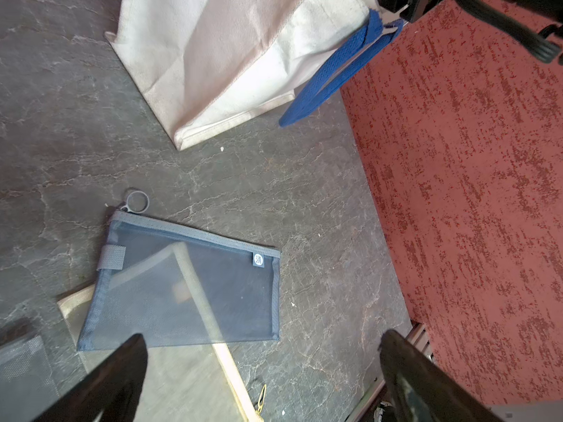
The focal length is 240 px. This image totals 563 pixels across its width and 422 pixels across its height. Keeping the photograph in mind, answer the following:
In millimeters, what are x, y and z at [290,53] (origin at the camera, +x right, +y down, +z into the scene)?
(8, -143, 230)

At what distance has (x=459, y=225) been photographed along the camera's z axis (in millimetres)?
594

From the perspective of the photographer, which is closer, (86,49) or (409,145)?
(86,49)

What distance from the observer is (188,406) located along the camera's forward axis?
0.771ft

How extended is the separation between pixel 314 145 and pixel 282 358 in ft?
1.272

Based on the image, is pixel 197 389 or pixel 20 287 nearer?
pixel 20 287

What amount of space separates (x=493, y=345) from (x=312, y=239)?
499 mm

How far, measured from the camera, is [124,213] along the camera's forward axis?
22.8cm

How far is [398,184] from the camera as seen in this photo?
675 mm

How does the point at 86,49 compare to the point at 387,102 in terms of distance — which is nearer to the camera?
the point at 86,49

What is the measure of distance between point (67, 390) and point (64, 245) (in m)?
0.111

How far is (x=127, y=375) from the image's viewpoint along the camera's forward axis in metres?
0.078

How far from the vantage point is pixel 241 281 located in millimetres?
314

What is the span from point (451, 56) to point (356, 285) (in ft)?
1.768

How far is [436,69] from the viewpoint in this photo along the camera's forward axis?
59.6cm

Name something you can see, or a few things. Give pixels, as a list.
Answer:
- blue mesh pouch (229, 292)

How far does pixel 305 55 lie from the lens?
234 mm

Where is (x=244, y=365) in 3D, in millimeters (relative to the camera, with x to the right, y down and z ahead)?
(-47, 176, 287)
